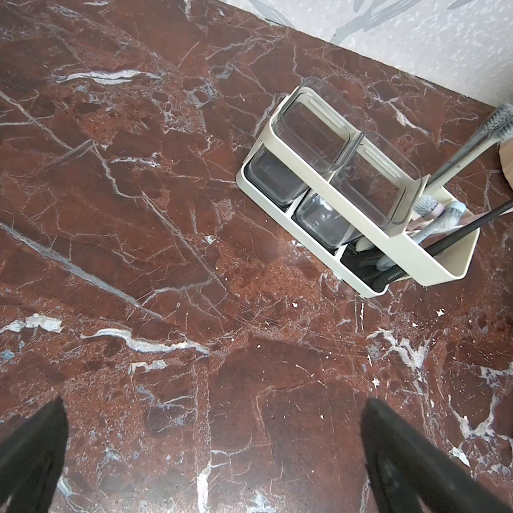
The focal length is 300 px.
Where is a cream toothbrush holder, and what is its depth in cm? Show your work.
Position in the image: (429, 270)
Edge pixels: (262, 131), (451, 280)
Size in the image = sqrt((451 - 262)^2 + (280 - 131)^2) = 241 px
Real size: about 21.9 cm
Depth = focal length * real size / size in the image = 300 * 21.9 / 241 = 27.3 cm
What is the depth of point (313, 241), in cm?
35.9
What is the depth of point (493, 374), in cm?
39.5
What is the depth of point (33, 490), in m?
0.082
